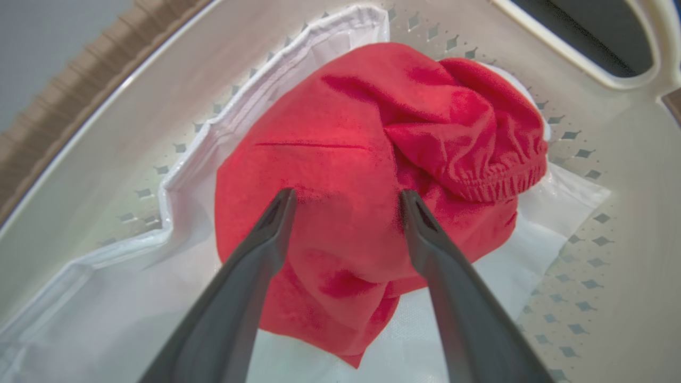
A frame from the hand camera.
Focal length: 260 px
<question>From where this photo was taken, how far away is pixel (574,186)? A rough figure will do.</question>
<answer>6 in.</answer>
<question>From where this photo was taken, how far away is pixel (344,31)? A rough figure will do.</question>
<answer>6 in.</answer>
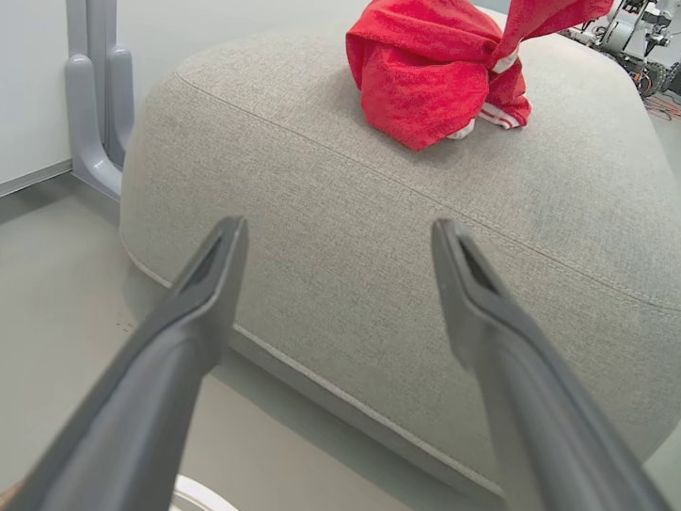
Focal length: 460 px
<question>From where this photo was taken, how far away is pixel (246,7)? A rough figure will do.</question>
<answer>33 in.</answer>
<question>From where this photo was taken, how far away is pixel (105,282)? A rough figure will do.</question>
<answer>24 in.</answer>
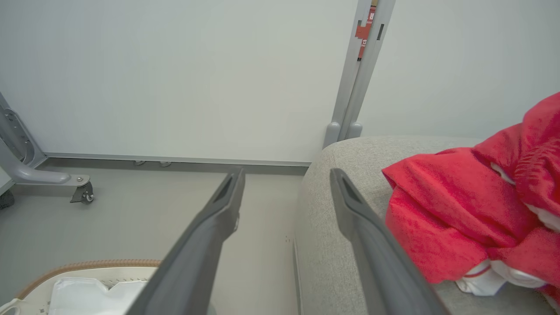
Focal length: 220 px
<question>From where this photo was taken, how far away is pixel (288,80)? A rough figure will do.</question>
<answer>22 in.</answer>
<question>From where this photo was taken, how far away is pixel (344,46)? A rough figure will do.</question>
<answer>21 in.</answer>
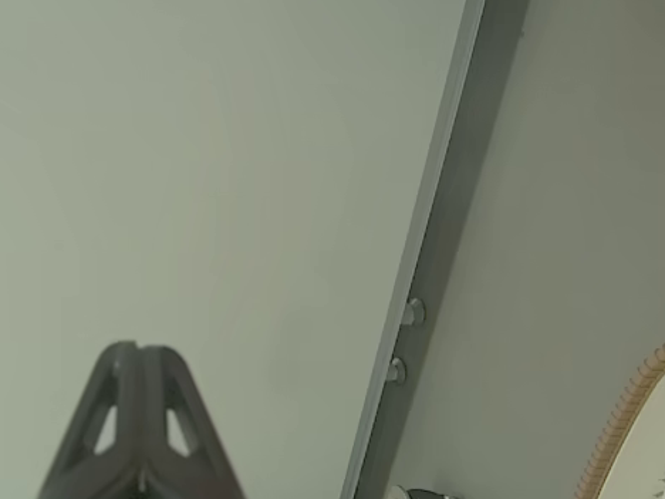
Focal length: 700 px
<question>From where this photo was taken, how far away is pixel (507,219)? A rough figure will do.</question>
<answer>32 in.</answer>
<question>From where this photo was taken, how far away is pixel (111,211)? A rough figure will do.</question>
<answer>27 in.</answer>
